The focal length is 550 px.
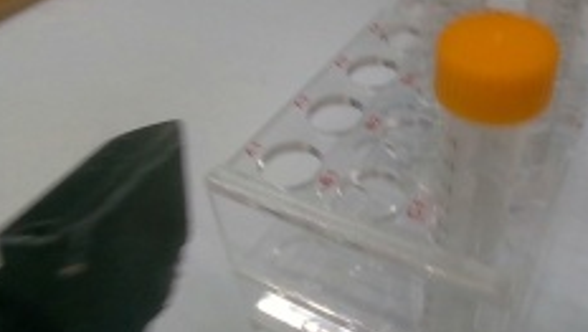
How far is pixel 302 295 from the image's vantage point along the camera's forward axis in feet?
0.536

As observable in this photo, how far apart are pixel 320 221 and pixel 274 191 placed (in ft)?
0.052

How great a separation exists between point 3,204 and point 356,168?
6.99 inches

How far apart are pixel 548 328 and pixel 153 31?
28.2 cm

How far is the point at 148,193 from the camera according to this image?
0.080m

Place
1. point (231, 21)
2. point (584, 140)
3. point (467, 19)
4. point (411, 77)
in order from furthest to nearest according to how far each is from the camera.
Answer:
point (231, 21), point (584, 140), point (411, 77), point (467, 19)

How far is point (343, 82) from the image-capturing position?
0.173 m

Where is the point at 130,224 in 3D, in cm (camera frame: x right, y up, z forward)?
(-2.1, -0.8, 7.6)

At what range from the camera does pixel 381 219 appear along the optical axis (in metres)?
0.134

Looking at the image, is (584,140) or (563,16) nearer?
(563,16)

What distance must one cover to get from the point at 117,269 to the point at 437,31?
10.5 centimetres

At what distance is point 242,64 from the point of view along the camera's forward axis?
31.6cm

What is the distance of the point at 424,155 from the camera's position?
14.7cm

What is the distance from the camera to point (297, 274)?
164 mm

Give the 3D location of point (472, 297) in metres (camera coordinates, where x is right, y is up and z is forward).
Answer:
(0.038, -0.028, 0.117)

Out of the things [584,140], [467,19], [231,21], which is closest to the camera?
[467,19]

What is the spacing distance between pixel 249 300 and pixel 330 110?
0.217ft

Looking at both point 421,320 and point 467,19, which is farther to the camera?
point 421,320

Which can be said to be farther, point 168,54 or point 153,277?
point 168,54

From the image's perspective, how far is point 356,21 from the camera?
0.338 m

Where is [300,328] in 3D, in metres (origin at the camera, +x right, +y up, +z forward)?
(0.003, -0.050, 0.177)

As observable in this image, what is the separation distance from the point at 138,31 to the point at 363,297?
0.266 metres

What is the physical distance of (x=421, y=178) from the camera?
5.57 inches
